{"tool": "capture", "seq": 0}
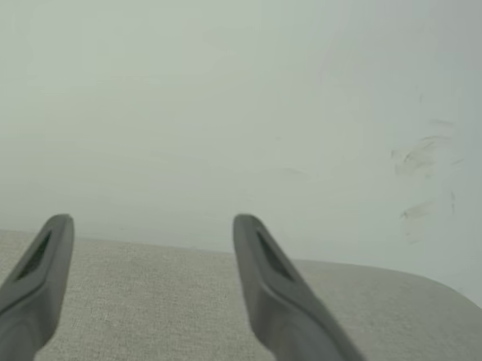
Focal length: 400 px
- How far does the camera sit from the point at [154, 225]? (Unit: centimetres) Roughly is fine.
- Approximately 68 cm
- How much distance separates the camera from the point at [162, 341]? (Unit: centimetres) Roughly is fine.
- Approximately 33 cm
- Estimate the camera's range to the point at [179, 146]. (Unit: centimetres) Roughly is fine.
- Approximately 65 cm
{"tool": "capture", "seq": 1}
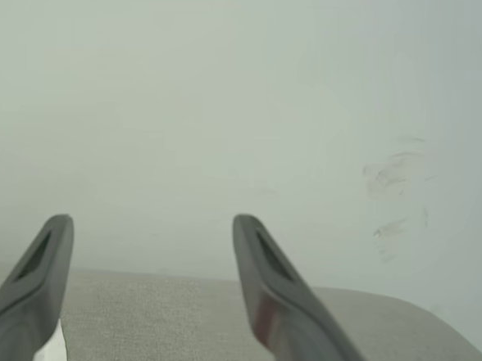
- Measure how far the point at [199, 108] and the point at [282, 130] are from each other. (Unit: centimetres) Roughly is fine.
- Approximately 13 cm
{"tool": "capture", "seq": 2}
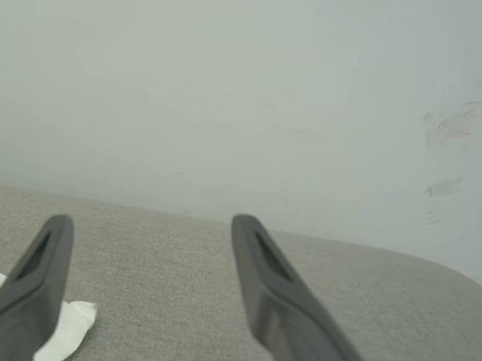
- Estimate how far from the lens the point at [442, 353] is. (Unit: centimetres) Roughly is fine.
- Approximately 34 cm
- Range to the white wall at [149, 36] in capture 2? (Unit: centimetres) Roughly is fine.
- Approximately 52 cm
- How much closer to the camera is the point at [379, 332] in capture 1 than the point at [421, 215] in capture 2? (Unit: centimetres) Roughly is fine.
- 20 cm
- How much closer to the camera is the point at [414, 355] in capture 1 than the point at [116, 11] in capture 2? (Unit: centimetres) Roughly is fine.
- 9 cm
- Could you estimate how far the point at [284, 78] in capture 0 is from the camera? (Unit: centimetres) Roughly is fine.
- Approximately 63 cm
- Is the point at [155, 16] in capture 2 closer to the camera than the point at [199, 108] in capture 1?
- Yes
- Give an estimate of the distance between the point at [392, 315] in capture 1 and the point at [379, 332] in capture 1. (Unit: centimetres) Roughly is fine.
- Approximately 5 cm
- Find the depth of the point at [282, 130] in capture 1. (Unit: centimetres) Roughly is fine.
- Approximately 63 cm
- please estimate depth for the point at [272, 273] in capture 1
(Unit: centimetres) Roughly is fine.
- Approximately 9 cm
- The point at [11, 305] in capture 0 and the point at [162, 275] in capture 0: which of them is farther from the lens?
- The point at [162, 275] in capture 0
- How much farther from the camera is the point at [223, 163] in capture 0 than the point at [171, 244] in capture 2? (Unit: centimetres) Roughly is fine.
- 29 cm
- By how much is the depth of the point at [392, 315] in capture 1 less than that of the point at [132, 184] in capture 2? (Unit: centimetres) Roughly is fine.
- 11 cm
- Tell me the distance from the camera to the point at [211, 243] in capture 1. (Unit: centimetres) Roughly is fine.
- Approximately 66 cm
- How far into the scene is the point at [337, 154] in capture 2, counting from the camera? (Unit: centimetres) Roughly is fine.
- Approximately 61 cm
